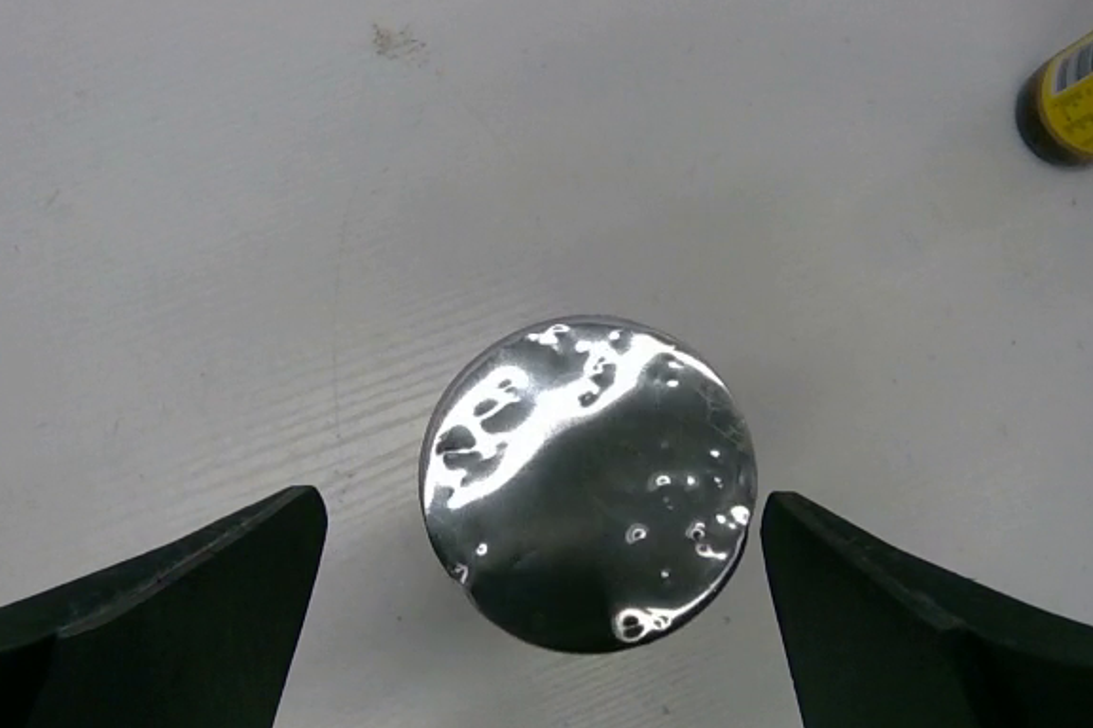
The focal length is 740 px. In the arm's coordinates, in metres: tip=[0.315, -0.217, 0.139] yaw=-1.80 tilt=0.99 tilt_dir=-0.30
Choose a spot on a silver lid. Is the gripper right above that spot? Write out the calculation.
Silver lid: at (588, 467)
Where the gripper would land: (542, 506)
Gap right in the picture ≈ 0.004 m
Gap up in the picture ≈ 0.007 m
Picture right, in the arm's axes = (cos(yaw), sin(yaw)) = (cos(-1.80), sin(-1.80)) = (-0.227, -0.974)
Picture up, in the arm's axes = (-sin(yaw), cos(yaw)) = (0.974, -0.227)
Move = gap right × picture right + gap up × picture up = 0.004 × (-0.227, -0.974) + 0.007 × (0.974, -0.227) = (0.006, -0.005) m
Goal = tip + move = (0.315, -0.217) + (0.006, -0.005) = (0.321, -0.222) m
Distance to move = √(0.006² + (-0.005)²) = 0.008 m
Lined up (within 0.02 m)? 0.008 < 0.02, so yes
